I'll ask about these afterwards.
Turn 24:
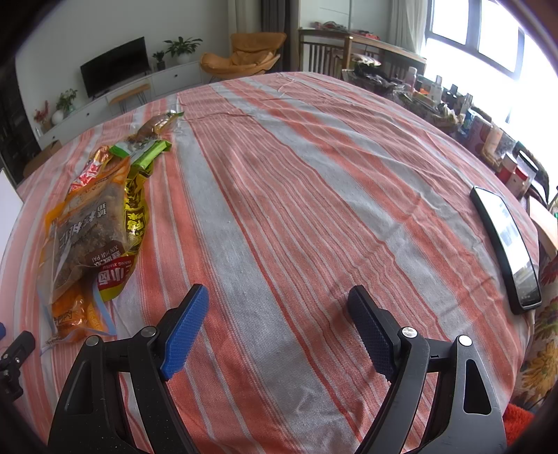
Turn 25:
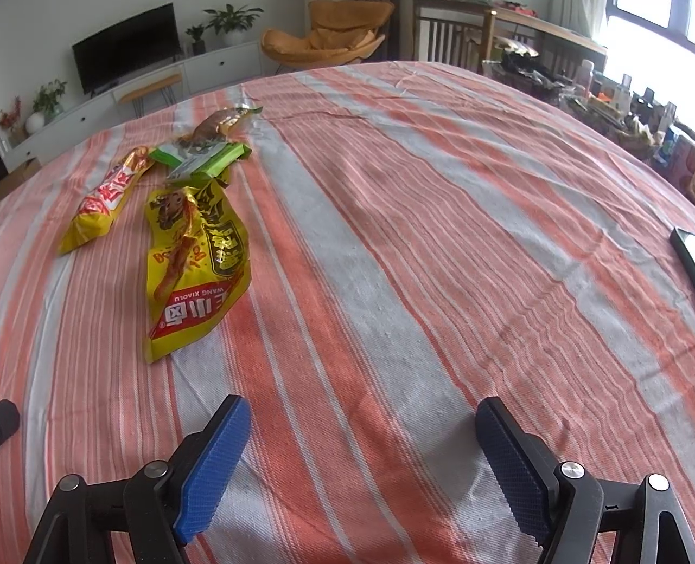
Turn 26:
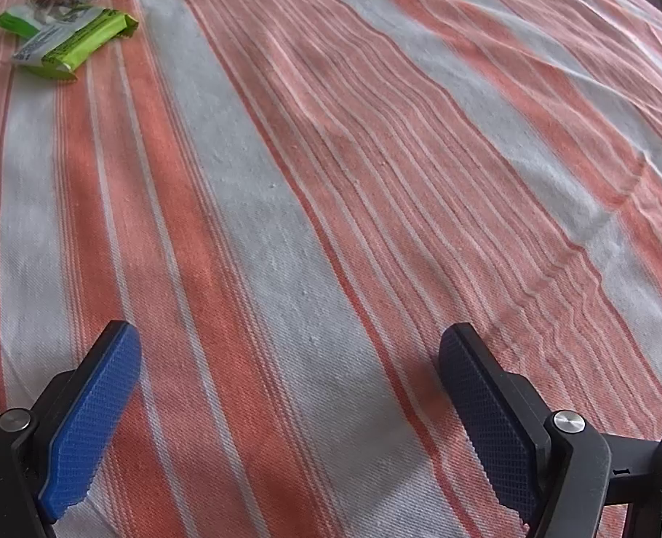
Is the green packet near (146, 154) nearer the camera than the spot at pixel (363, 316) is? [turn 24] no
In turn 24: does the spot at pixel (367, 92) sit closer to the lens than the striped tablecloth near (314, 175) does no
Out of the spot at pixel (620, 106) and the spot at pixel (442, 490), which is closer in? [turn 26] the spot at pixel (442, 490)
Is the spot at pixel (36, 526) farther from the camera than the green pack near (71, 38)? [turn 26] no
